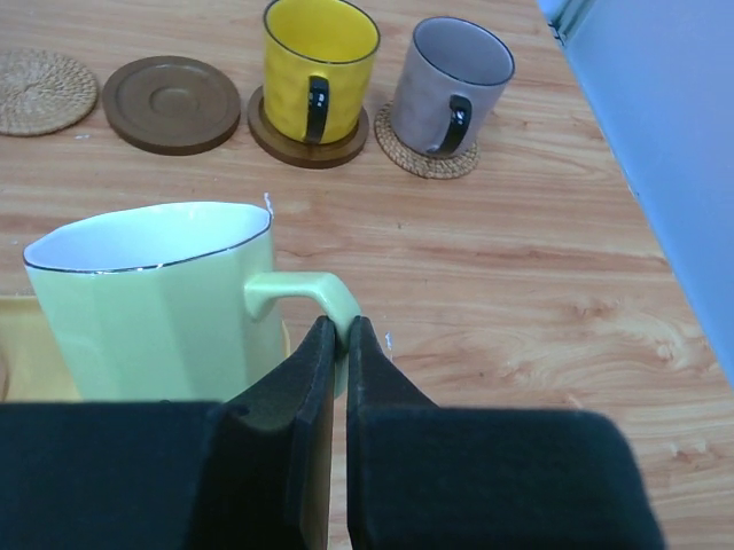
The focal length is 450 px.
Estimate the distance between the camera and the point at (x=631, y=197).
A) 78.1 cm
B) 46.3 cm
B
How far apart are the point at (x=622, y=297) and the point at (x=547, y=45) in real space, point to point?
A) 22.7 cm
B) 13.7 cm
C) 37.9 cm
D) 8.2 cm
C
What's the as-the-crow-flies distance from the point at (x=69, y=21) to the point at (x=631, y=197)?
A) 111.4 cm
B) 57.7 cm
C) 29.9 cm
B
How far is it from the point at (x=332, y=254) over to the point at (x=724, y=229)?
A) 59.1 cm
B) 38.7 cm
B
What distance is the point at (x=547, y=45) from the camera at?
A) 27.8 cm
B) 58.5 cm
B
